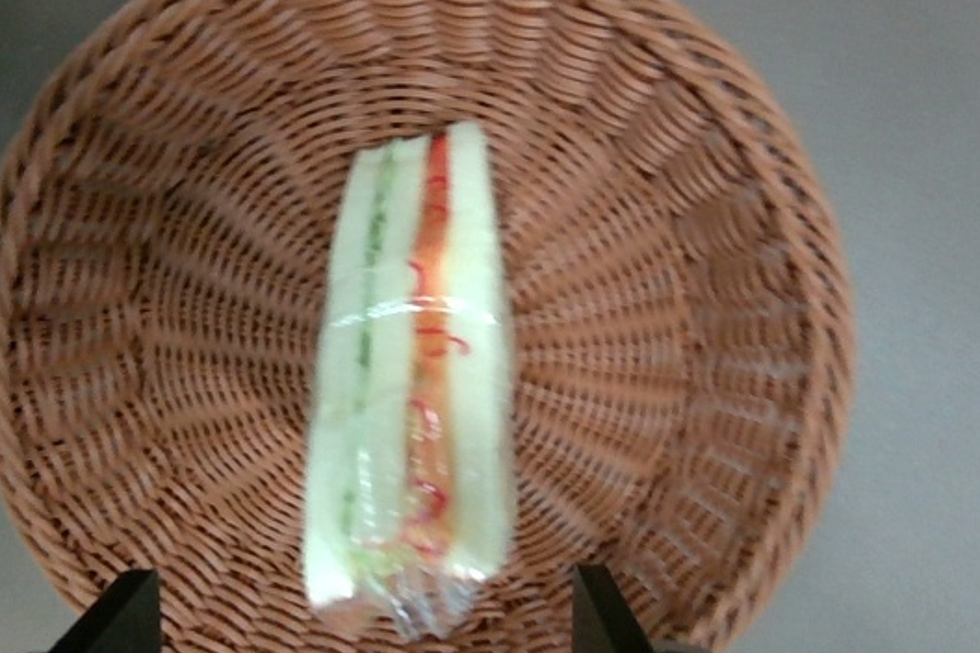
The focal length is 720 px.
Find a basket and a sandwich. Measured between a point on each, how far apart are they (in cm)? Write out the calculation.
Basket: at (91, 308), depth: about 26.3 cm
Sandwich: at (412, 384), depth: about 21.4 cm
Difference across the image: about 12.4 cm
Depth difference = 26.3 - 21.4 = 4.9 cm
Total distance = sqrt(difference across the image^2 + depth difference^2) = sqrt(12.4^2 + 4.9^2) = 13.3 cm
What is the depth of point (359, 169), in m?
0.26
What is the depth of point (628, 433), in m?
0.29
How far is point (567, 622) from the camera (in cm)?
28.4
